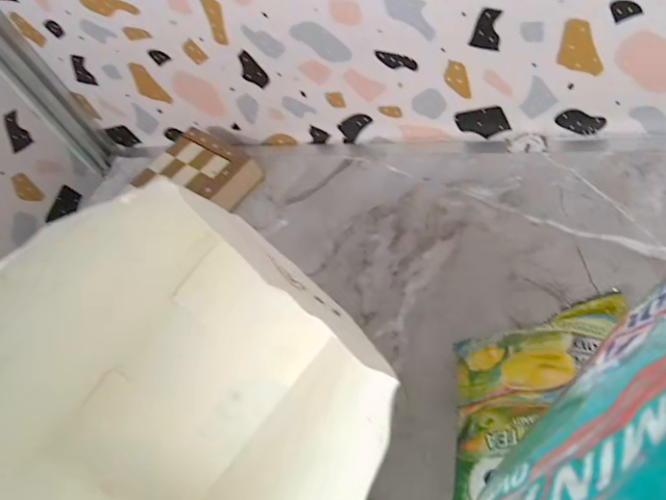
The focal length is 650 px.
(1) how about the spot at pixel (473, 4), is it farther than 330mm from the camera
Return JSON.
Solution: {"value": true}
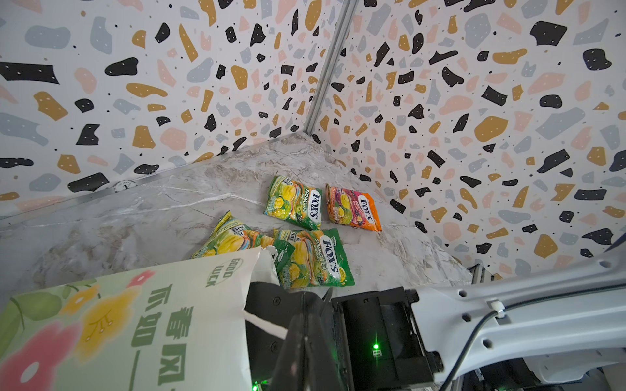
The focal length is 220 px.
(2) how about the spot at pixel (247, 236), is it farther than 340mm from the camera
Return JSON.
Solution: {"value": true}
